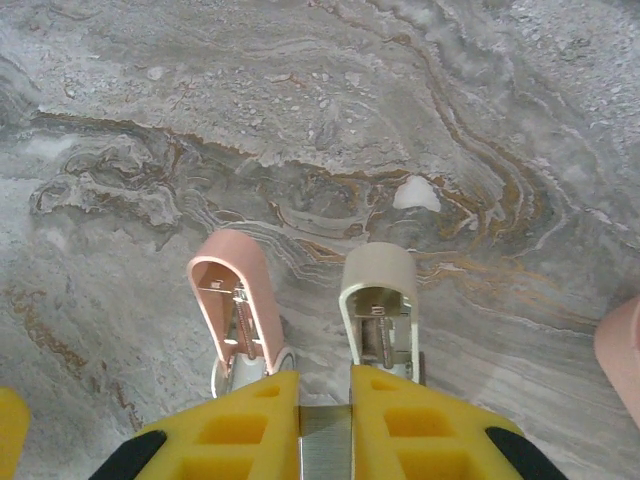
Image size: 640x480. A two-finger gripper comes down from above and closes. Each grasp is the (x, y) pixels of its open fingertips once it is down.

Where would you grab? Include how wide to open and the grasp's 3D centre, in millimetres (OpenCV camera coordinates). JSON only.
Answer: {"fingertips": [[186, 307], [299, 331]], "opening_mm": 46, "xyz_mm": [-30, 29, 145]}

